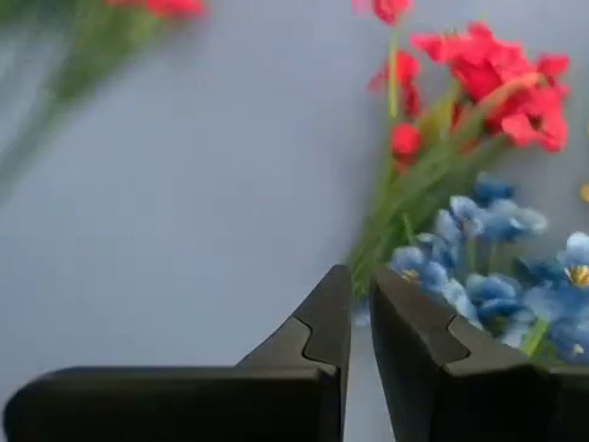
- What's the depth of the surface at (46, 241) in this frame, in mm? Number only.
= 338
- Between the surface at (226, 225) and the surface at (487, 54), which is at greater depth?
= surface at (226, 225)
- how far between the surface at (540, 104) and the surface at (497, 163)
In mm, please. Number only.
= 40
- Is the surface at (61, 209) less than 200 millimeters from the camera? True or false?
= false
- camera to the surface at (540, 104) distance pls
In mm, please. Number only.
= 198
